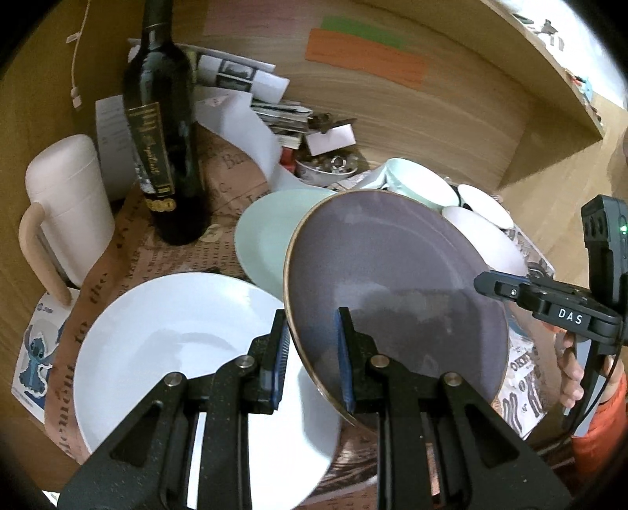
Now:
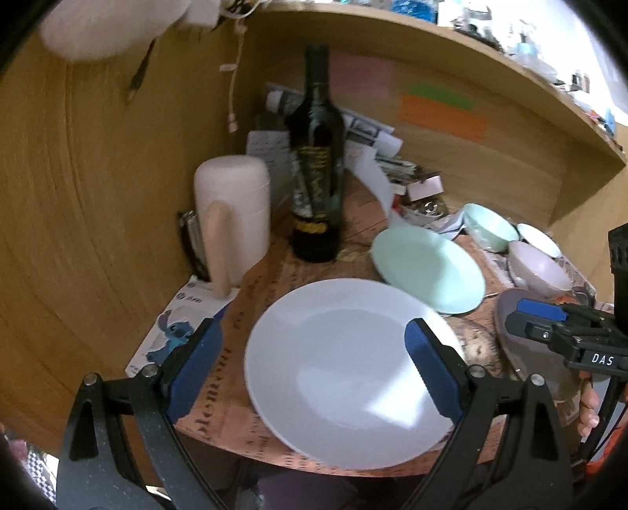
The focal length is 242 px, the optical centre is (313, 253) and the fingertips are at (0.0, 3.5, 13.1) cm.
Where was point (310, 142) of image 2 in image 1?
[143, 100]
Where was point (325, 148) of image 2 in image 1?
[152, 105]
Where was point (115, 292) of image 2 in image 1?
out of view
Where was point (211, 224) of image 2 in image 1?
[21, 234]
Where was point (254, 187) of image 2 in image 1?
[68, 176]
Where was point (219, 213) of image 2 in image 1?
[29, 219]
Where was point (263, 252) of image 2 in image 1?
[104, 245]
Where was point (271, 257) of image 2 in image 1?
[122, 246]
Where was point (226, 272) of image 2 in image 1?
[61, 279]
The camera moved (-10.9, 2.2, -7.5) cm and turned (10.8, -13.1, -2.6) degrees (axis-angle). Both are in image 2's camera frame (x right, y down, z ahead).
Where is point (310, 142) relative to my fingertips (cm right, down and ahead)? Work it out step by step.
Same point in image 1: (143, 100)
Lens distortion: too large to triangulate
Depth by eye: about 27.0 cm
Right of the camera: about -0.4 cm
Down from the camera: about -13.4 cm
From the fingertips = (right, down, depth) - fingertips = (-0.4, -13.4, 27.0) - (0.0, 3.5, 13.1) = (-0.4, -16.9, 13.9) cm
If I closed now, would that point be between the fingertips? no
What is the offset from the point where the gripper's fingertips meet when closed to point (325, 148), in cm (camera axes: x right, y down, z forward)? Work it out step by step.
Same point in image 1: (152, 105)
Lens distortion: too large to triangulate
Depth by eye: about 27.4 cm
Right of the camera: about 1.5 cm
Down from the camera: about -12.7 cm
From the fingertips = (right, down, depth) - fingertips = (1.5, -12.7, 27.4) - (0.0, 3.5, 13.1) = (1.5, -16.2, 14.3) cm
If I closed now, would that point be between the fingertips? no
